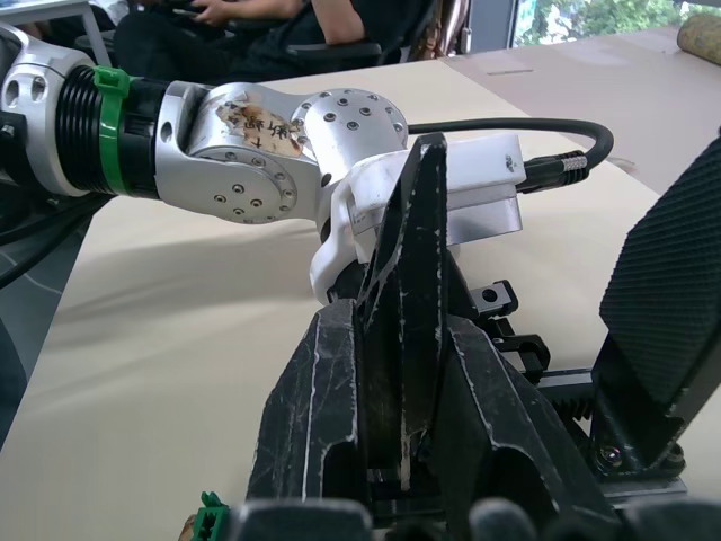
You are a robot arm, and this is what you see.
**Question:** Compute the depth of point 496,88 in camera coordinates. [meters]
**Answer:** 0.483

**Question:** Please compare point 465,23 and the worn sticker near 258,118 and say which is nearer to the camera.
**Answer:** worn sticker near 258,118

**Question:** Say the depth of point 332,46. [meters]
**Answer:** 1.007

